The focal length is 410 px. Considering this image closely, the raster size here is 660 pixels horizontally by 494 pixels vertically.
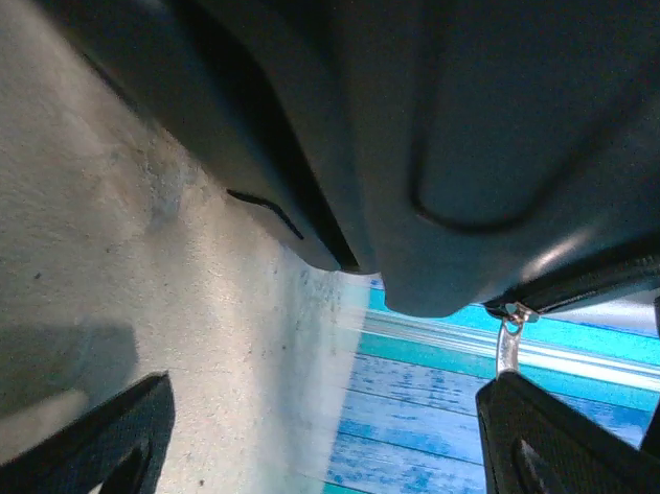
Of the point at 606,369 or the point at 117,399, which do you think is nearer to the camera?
the point at 117,399

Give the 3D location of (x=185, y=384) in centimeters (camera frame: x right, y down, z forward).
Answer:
(-4.6, 4.4, 13.0)

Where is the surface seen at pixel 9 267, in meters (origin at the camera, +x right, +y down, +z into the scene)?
(-0.052, 0.003, 0.065)

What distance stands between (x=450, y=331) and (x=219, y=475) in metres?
0.705

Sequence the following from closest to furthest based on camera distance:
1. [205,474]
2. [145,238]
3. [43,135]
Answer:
[43,135] < [145,238] < [205,474]

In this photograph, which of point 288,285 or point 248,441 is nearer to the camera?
point 248,441

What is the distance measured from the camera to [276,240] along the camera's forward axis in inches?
7.65

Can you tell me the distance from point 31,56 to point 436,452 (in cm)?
73.6

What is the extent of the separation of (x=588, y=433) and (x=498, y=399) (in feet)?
0.090

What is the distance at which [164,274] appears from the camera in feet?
0.356

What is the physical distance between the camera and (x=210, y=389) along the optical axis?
150 millimetres

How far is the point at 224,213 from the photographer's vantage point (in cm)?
13.6

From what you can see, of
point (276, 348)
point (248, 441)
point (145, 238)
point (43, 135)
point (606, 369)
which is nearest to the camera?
point (43, 135)

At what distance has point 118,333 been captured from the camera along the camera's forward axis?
0.308 feet

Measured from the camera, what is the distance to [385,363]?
78.6 centimetres

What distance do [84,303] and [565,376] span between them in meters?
0.873

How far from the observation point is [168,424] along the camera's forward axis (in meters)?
0.091

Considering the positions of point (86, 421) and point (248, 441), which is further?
point (248, 441)

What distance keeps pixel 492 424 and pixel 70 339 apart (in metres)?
0.092

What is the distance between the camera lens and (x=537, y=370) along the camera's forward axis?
0.773 metres

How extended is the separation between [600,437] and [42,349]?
0.311 ft

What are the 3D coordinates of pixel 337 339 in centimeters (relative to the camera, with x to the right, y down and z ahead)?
(0.8, 10.4, 45.8)

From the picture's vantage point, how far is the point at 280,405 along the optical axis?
0.258 m
